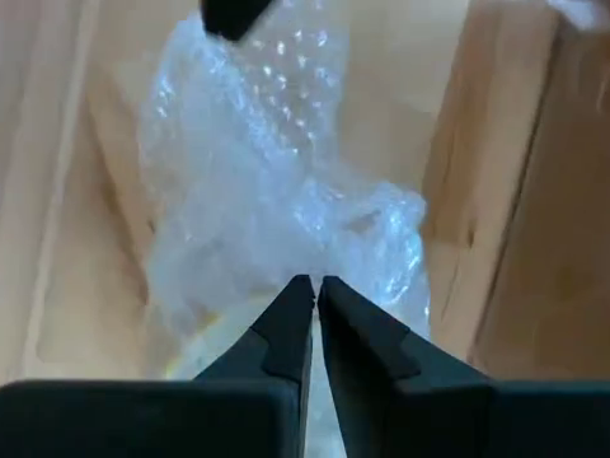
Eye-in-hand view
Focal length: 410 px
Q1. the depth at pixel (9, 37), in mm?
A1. 144 millimeters

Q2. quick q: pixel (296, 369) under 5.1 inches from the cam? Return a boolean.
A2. True

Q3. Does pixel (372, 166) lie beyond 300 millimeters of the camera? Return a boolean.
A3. False

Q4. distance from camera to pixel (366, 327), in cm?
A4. 7.6 centimeters

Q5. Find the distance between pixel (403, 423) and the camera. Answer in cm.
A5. 5.4 centimeters

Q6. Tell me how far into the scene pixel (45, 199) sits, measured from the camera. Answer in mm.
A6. 159 millimeters

